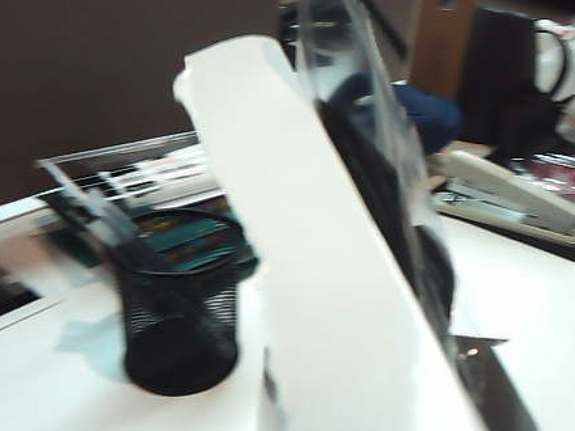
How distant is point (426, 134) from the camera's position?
2.273ft

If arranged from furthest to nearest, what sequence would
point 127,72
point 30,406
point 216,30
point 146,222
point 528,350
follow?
point 216,30, point 127,72, point 146,222, point 528,350, point 30,406

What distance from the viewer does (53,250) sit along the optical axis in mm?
557

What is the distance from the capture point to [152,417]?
0.383 meters

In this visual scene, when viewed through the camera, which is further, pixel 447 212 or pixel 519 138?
pixel 519 138

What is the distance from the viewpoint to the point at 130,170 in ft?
1.796

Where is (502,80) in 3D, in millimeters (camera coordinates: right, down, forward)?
(298, -187, 825)

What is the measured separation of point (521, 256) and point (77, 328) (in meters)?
0.412

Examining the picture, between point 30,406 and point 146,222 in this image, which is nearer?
point 30,406

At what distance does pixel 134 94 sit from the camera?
645 millimetres

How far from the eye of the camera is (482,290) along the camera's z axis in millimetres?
524

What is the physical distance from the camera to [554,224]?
597mm

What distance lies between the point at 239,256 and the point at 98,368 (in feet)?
0.437

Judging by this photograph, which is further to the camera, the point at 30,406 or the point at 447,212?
the point at 447,212

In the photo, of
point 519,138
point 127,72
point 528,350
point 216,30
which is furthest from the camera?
point 519,138

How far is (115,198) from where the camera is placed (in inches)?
19.75

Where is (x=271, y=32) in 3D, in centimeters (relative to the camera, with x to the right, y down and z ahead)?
(-1.9, -23.0, 76.7)

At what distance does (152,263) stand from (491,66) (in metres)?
0.621

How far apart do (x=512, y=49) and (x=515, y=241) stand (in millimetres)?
338

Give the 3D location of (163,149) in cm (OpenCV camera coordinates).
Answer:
(-11.8, -6.2, 58.2)

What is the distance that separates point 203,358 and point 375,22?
586 mm

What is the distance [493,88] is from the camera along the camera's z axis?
83.0 centimetres

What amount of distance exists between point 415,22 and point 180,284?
53.1 centimetres
